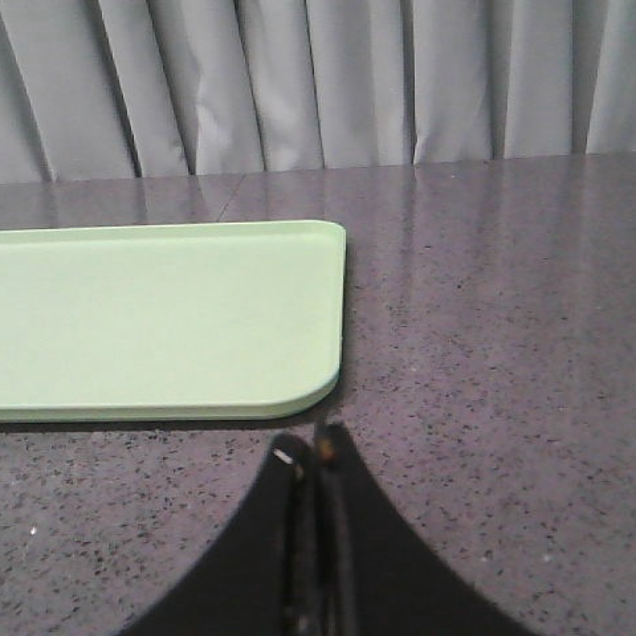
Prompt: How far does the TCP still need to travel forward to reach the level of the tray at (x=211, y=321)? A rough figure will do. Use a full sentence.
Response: Depth-wise, along the approach, the tray at (x=211, y=321) lies in front of the fingers by 26 cm.

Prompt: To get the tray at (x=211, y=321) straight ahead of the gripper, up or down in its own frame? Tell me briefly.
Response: Move down.

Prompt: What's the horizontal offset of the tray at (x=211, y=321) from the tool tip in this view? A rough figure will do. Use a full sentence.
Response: The left/right gap between the gripper fingers and the tray at (x=211, y=321) measures 6 cm to the left.

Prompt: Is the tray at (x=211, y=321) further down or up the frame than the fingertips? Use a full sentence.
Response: In the frame, the tray at (x=211, y=321) appears further up.

